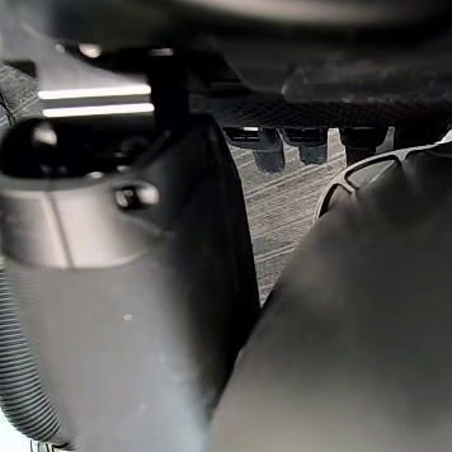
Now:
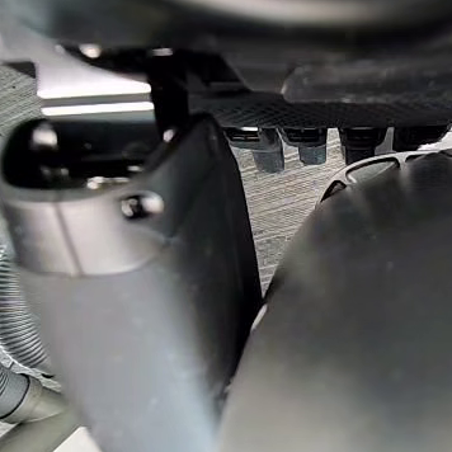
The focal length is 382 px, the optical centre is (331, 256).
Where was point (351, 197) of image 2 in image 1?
on the gripper
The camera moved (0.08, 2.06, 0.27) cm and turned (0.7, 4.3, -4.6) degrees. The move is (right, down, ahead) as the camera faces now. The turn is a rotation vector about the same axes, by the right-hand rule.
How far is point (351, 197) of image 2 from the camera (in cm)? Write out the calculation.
Match in image 1: it moves with the camera, so can't triangulate
Depth: about 10.5 cm
